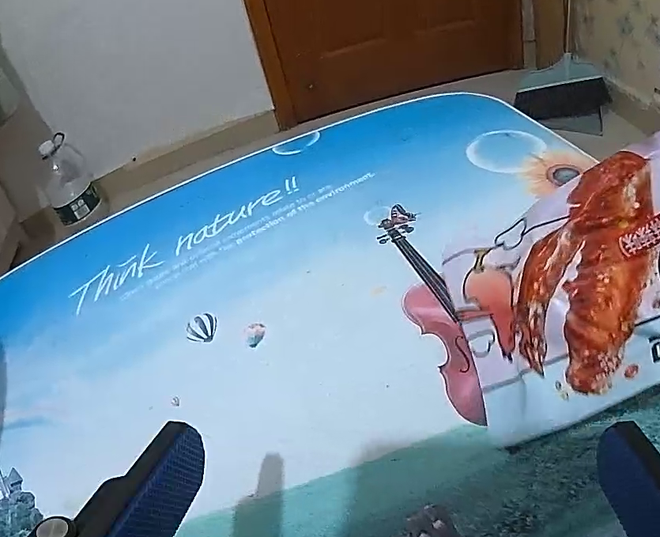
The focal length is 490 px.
> Find the difference in distance from the camera, pixel column 213, row 92 versus pixel column 572, row 437.
Pixel column 213, row 92 is farther by 51.7 inches.
> What's the 3D distance pixel column 572, row 437 to pixel column 388, row 244?
About 4.9 inches, straight-line.
> How much more depth does pixel column 167, row 179 have than pixel column 388, row 244?
About 50.8 inches further away.
> In terms of distance to the camera, which is greater: pixel column 198, row 524 or pixel column 238, row 39?
Looks like pixel column 238, row 39.
> What's the depth to pixel column 330, row 229?
The camera is 9.8 inches from pixel column 330, row 229.
> How far is pixel column 198, row 524 from pixel column 238, row 39?
Roughly 57.6 inches in a straight line.
